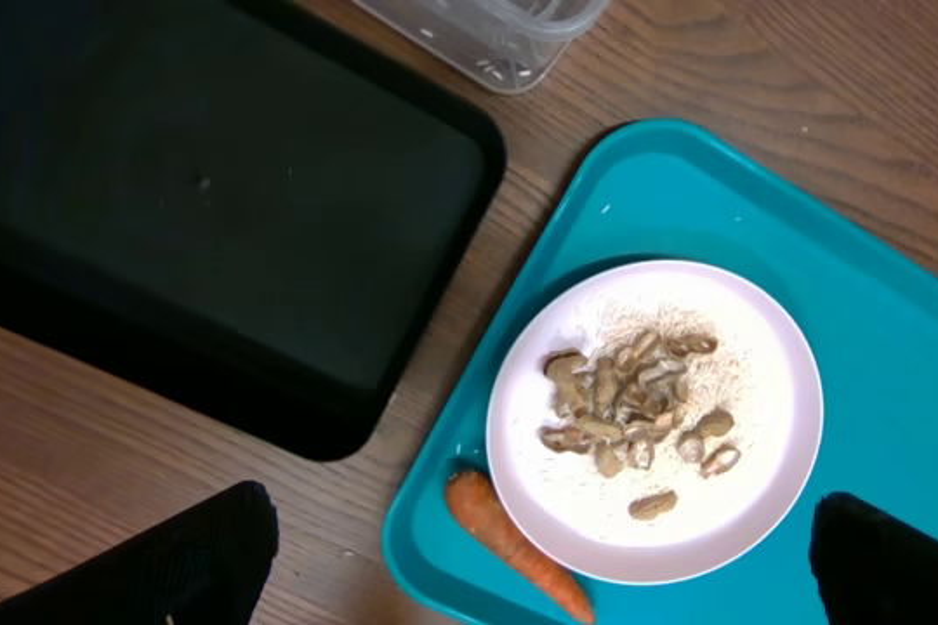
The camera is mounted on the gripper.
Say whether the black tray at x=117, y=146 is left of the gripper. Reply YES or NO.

YES

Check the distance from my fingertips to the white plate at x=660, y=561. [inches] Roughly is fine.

10

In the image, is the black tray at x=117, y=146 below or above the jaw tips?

above

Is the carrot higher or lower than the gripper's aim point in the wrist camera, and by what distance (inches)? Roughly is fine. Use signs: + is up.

-6

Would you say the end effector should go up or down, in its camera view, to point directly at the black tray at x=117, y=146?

up

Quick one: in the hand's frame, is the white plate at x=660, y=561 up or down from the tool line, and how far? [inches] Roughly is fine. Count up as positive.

-8

